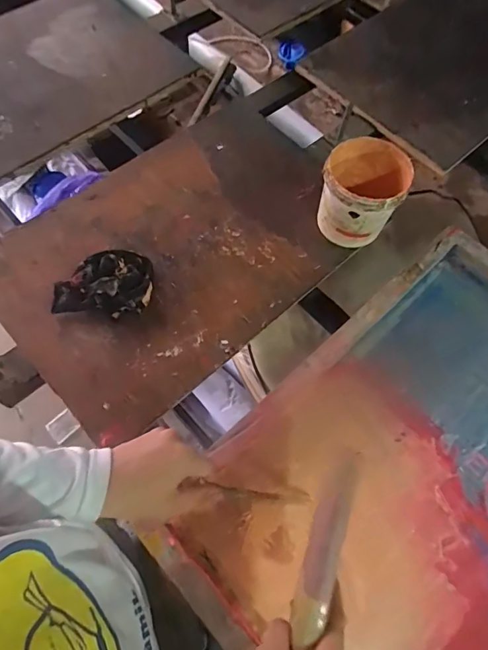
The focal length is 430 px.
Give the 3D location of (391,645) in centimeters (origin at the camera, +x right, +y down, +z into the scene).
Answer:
(17.0, 36.9, 49.9)

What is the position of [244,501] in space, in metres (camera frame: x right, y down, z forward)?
(0.000, 0.222, 0.546)

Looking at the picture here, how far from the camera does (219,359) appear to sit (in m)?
0.634

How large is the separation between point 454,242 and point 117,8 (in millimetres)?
934

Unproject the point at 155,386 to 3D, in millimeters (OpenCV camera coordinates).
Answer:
(-126, 88, 616)

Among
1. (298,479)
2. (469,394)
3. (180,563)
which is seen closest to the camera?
(180,563)

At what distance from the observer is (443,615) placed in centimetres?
51.2

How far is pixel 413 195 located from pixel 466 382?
1.147m

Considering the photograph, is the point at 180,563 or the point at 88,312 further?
the point at 88,312

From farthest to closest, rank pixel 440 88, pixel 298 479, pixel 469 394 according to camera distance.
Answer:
pixel 440 88 → pixel 469 394 → pixel 298 479

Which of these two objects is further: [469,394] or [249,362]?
[249,362]

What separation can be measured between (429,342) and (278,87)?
2.395 ft

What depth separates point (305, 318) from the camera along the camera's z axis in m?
1.255

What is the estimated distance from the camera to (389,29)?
3.409 feet

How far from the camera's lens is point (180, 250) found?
0.718 metres

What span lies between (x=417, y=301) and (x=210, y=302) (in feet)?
1.093

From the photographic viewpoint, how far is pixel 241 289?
0.690 metres

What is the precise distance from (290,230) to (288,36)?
84.59 inches

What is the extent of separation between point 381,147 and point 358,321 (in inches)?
10.93

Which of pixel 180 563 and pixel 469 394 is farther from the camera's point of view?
pixel 469 394

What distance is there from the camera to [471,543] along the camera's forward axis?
21.47 inches

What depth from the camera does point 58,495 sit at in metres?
0.372

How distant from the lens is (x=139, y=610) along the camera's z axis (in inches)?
16.14
